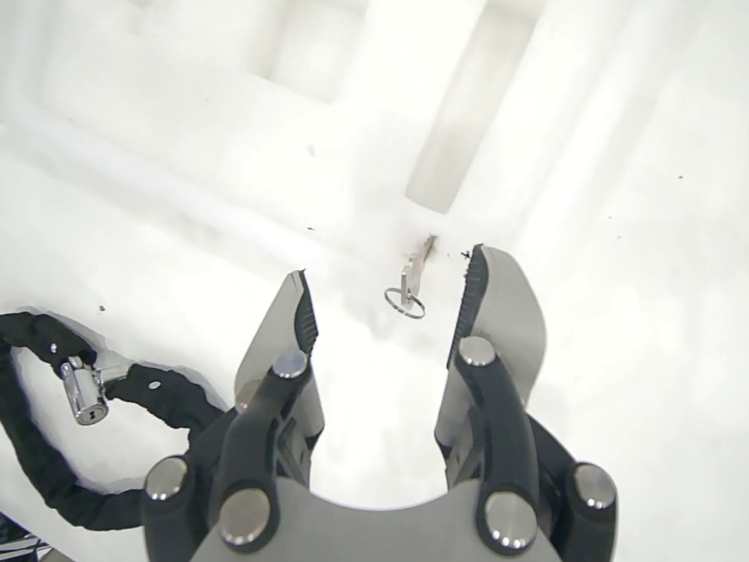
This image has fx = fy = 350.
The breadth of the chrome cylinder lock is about 2.1 centimeters.
